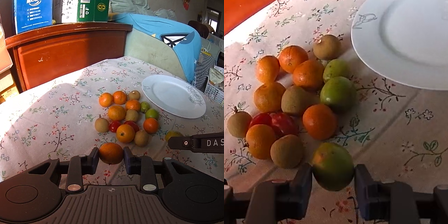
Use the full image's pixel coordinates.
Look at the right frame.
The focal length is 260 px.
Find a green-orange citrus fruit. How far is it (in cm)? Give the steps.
Position in the image: (333, 165)
Edge pixels: (315, 150), (349, 183)
Size in pixels = sqrt((349 - 315)**2 + (183 - 150)**2) = 47 px
Actual size ~ 2.7 cm
Distance from the camera = focal length * actual size / size in pixels = 260 * 2.7 / 47 = 14.9 cm
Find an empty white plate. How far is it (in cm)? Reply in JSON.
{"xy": [444, 28], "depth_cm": 24.3}
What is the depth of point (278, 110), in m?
0.254
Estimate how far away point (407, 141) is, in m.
0.193
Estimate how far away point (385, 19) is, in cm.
28.3
